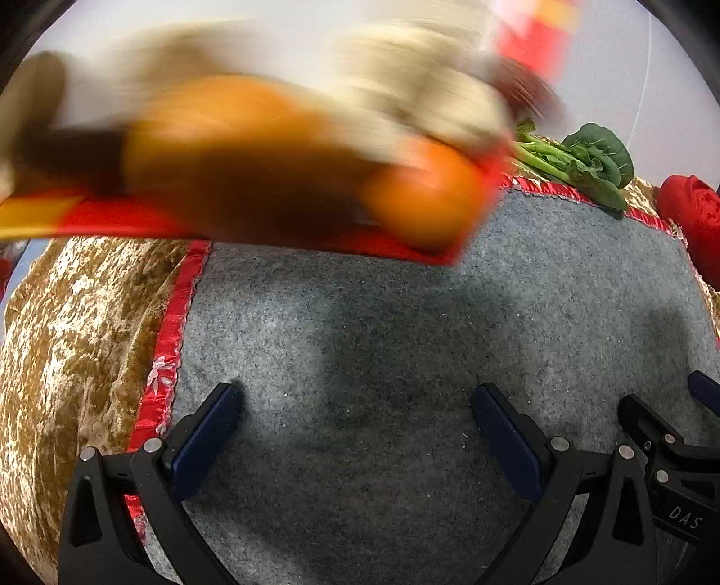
Which is the more distant of the spot at pixel <279, 526> and the spot at pixel <259, 272>?
[1] the spot at pixel <259, 272>
[2] the spot at pixel <279, 526>
=> 1
How far is the spot at pixel <356, 333> located from the spot at pixel <533, 392>?
[1] 7.9 centimetres
[2] 4.0 centimetres
=> 1
what is distance between the spot at pixel <279, 526> and the spot at pixel <215, 384>
[1] 10.4 centimetres
[2] 5.9 centimetres
[3] 31.8 centimetres
[4] 18.2 centimetres
=> 2
Less than 7 centimetres from the camera: is that where the spot at pixel <215, 384> is?
[1] No
[2] Yes
=> 1
Less than 20 centimetres between the lens and the spot at pixel <449, 325>?
[1] Yes
[2] No
=> 1
Tell me the distance between the spot at pixel <449, 325> and the spot at pixel <310, 410>.
[1] 11.1 centimetres
[2] 6.5 centimetres
=> 2
